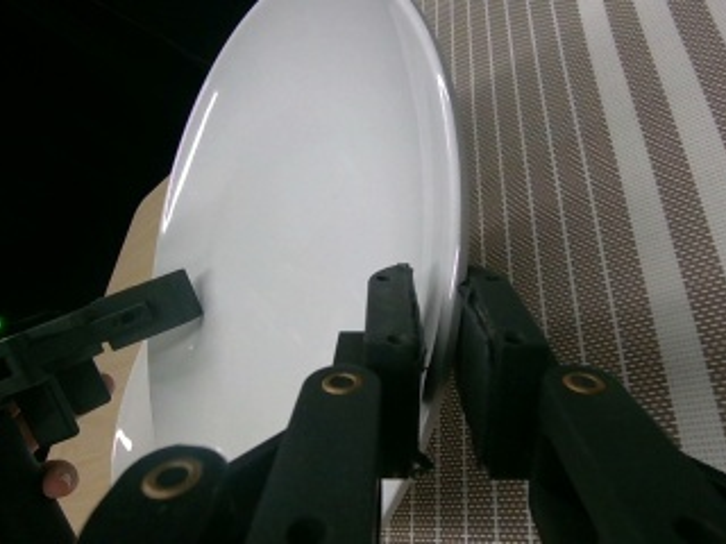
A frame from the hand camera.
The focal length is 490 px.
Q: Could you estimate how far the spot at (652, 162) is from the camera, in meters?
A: Estimated at 0.174 m.
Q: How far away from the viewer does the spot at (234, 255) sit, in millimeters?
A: Somewhere near 220 mm.
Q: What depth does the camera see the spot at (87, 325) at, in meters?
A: It's roughly 0.210 m from the lens.
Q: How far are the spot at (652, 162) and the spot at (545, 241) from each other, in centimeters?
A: Roughly 4.7 cm.
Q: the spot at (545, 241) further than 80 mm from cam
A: yes
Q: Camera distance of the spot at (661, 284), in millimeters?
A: Looks like 157 mm.
